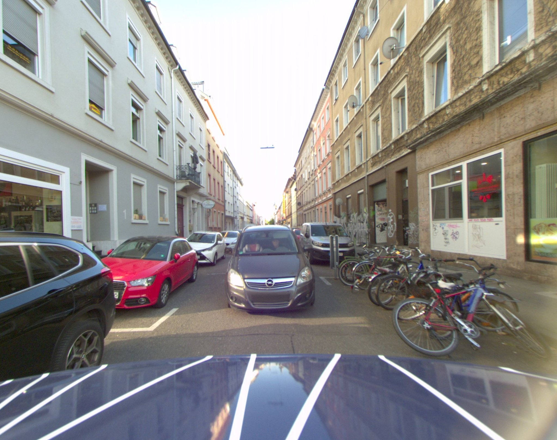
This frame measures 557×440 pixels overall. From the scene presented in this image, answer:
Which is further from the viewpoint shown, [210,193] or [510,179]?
[210,193]

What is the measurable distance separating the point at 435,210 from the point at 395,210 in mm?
2976

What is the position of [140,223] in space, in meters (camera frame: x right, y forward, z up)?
(-6.36, 10.81, -0.15)

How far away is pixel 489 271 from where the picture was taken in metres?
7.28

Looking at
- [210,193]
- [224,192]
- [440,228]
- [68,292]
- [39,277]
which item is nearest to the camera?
[39,277]

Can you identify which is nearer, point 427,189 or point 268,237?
point 268,237

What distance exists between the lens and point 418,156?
1039 centimetres

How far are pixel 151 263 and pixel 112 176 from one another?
18.9 feet

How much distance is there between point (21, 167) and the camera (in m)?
5.43

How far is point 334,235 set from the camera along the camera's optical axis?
12243mm

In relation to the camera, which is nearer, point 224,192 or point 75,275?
point 75,275

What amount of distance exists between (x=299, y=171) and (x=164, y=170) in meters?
36.9

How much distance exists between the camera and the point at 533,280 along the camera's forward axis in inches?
241

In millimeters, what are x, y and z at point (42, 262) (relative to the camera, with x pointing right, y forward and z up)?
(-2282, 2160, -402)

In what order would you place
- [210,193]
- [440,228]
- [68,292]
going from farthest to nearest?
[210,193]
[440,228]
[68,292]

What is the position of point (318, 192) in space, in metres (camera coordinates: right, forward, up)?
(4.66, 31.06, 3.26)

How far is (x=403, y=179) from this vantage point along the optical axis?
12.3 metres

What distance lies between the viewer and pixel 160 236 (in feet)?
42.3

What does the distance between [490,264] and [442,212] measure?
8.10ft

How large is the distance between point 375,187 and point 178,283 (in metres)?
12.7

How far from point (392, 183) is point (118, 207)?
12290mm

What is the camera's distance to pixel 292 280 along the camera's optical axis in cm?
447

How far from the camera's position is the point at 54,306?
2.05 metres
